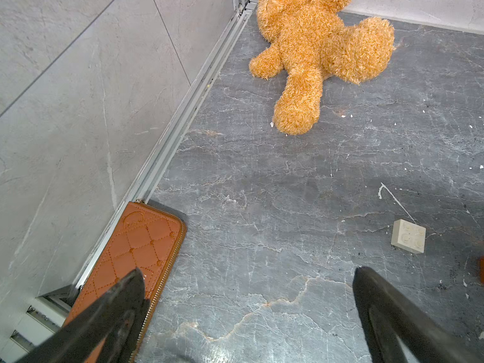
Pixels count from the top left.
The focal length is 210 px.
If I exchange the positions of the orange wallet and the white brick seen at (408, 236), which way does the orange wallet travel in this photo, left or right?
right

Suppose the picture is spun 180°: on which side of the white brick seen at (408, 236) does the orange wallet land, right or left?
right

